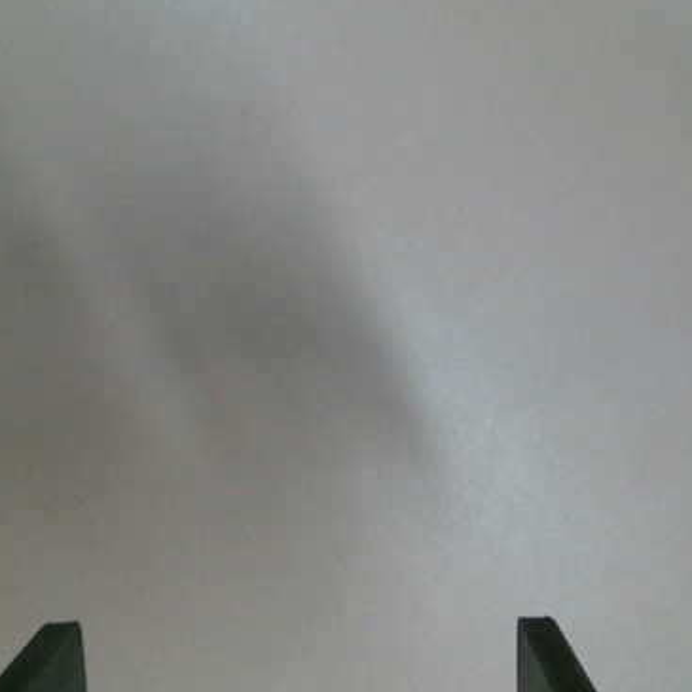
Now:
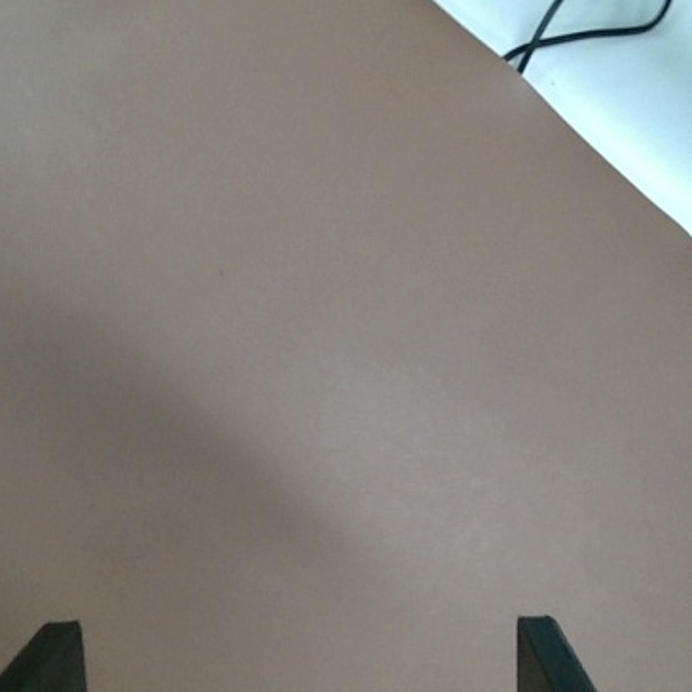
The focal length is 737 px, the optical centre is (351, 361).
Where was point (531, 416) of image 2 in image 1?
[575, 434]
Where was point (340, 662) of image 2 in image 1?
[228, 648]
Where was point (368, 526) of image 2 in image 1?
[318, 499]
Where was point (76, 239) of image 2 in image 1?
[69, 14]
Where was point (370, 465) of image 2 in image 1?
[346, 425]
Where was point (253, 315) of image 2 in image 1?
[260, 184]
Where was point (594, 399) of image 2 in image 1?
[666, 440]
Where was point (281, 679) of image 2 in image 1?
[152, 642]
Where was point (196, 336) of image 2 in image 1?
[180, 188]
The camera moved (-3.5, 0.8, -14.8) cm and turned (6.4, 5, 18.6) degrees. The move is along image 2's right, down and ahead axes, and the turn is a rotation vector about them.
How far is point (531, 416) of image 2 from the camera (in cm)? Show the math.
Same point in image 1: (575, 434)
Lens distortion: small
Without the rotation = (575, 434) rotated by (-6.4, -5, -18.6) degrees = (534, 449)
Shift in y = 449 − 416 = 33 px
Pixels from centre = 449 − 361 = 88 px
Depth = (focal length × move down − pixels from centre × move ahead) ÷ shift = (737 × 0.8 − 88 × (-14.8)) ÷ 33 = (589.6 − (-1302.4)) ÷ 33 = 1892 ÷ 33 = 57.3 cm
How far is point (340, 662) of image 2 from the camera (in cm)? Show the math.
Same point in image 1: (228, 648)
Lens distortion: small
Without the rotation = (228, 648) rotated by (-6.4, -5, -18.6) degrees = (273, 788)
Shift in y = 788 − 662 = 126 px
Pixels from centre = 788 − 361 = 427 px
Depth = (focal length × move down − pixels from centre × move ahead) ÷ shift = (737 × 0.8 − 427 × (-14.8)) ÷ 126 = (589.6 − (-6319.6)) ÷ 126 = 6909.2 ÷ 126 = 54.8 cm
